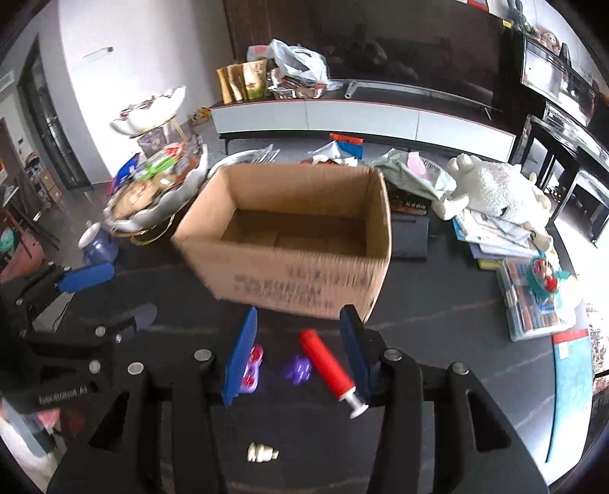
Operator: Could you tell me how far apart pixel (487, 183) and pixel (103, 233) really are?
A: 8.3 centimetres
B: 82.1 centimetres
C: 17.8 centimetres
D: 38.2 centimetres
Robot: B: 82.1 centimetres
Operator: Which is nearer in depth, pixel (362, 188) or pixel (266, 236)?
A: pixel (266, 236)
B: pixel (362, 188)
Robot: B: pixel (362, 188)
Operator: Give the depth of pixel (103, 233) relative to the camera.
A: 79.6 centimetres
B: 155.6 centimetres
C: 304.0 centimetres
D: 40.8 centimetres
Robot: D: 40.8 centimetres
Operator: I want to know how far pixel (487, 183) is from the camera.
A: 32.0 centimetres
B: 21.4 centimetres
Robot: A: 32.0 centimetres
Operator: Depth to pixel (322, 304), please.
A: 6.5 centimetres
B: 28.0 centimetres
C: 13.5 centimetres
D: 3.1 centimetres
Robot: B: 28.0 centimetres
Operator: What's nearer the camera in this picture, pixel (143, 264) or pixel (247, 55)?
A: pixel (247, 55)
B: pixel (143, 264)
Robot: B: pixel (143, 264)
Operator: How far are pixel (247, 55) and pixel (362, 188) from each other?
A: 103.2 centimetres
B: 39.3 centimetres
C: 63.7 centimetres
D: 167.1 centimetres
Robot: D: 167.1 centimetres
